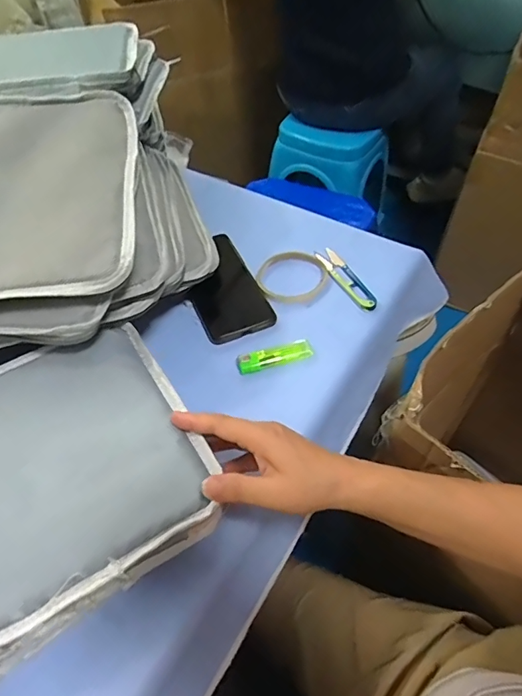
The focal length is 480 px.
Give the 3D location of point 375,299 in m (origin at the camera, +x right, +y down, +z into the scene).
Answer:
(0.133, -0.056, 0.555)

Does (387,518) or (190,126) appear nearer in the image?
(387,518)

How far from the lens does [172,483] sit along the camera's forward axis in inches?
14.09

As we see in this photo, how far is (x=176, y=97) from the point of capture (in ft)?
5.484

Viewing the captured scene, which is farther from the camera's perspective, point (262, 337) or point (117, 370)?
point (262, 337)

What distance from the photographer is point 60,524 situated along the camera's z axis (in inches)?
13.40

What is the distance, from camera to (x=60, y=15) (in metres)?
2.083

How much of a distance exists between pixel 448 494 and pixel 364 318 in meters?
0.253

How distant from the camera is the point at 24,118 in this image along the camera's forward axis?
0.455 m

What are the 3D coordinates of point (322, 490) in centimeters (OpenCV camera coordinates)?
(4.4, 10.3, 34.0)

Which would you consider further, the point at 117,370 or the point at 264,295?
the point at 264,295

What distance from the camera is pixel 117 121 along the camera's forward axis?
46.3cm

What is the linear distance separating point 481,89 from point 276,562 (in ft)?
4.706

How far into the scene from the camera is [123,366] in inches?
16.84

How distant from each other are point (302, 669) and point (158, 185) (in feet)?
1.858

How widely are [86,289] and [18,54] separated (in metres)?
0.344

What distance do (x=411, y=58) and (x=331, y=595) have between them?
1.368 metres

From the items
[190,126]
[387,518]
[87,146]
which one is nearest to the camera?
[387,518]

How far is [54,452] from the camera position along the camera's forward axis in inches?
14.79

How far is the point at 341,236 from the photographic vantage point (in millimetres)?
635

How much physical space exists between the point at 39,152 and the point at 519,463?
98.6 centimetres

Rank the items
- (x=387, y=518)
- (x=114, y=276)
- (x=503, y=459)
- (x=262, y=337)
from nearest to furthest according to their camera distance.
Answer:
1. (x=387, y=518)
2. (x=114, y=276)
3. (x=262, y=337)
4. (x=503, y=459)

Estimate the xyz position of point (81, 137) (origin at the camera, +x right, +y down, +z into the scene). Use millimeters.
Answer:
(-163, -192, 435)
